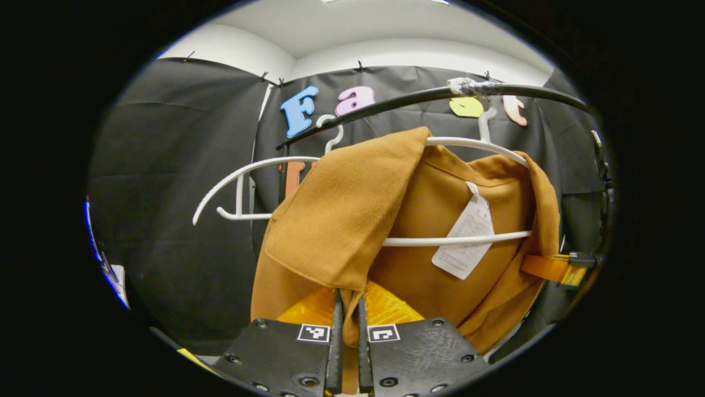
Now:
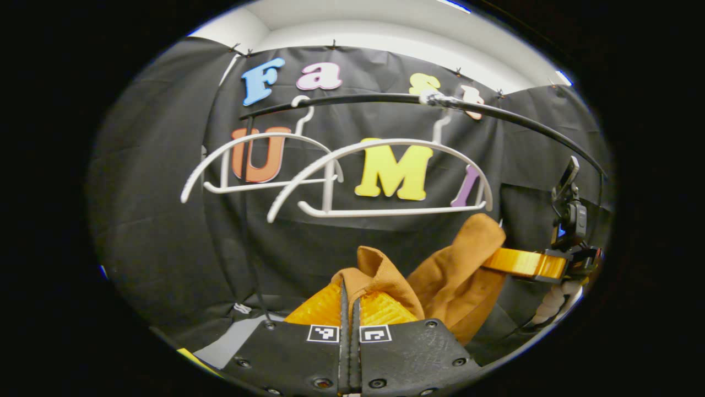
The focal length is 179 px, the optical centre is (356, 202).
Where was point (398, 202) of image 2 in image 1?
hidden
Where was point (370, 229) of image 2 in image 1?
hidden
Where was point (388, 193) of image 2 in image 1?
hidden
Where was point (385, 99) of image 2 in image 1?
[414, 100]
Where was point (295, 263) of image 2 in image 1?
hidden
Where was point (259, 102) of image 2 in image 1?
[302, 133]
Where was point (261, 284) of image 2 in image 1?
hidden
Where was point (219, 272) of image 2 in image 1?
hidden
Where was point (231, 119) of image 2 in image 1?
[276, 150]
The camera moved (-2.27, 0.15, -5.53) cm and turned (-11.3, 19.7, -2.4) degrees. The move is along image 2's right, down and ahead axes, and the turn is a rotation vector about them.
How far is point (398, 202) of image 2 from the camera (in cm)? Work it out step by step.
Match in image 1: hidden, so can't triangulate
Estimated depth ≈ 74.5 cm
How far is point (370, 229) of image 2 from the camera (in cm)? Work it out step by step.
Match in image 1: hidden, so can't triangulate
Estimated depth ≈ 77.2 cm
